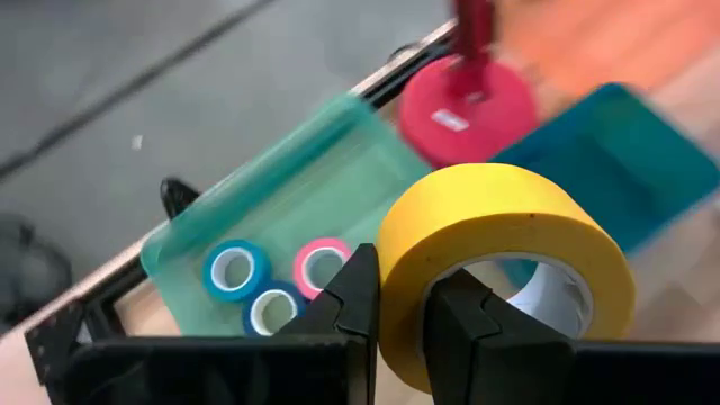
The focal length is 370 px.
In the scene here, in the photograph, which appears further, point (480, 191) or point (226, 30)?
point (226, 30)

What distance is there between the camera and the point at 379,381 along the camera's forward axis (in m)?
0.333

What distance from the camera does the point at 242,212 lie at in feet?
1.300

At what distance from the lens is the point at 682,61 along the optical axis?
1.308ft

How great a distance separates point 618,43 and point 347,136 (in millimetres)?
331

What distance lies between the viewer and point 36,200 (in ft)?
4.895

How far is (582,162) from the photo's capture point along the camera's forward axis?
1.234 ft

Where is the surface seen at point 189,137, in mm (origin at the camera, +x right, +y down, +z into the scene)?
(-712, -280, 1492)

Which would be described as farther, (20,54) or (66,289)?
(20,54)

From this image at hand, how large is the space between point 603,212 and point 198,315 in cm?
41.8

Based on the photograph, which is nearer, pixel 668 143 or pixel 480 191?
pixel 480 191

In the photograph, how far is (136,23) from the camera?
68.88 inches

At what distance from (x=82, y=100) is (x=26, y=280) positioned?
82.4cm

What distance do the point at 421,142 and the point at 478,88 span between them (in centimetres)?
7.6

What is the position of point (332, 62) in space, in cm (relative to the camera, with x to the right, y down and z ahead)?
(-12.6, -59.8, 151.7)

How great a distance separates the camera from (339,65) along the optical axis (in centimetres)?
150.8

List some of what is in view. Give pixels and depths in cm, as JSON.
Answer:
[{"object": "yellow tape", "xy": [494, 243], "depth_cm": 7.9}]

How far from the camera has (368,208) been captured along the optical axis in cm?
38.9
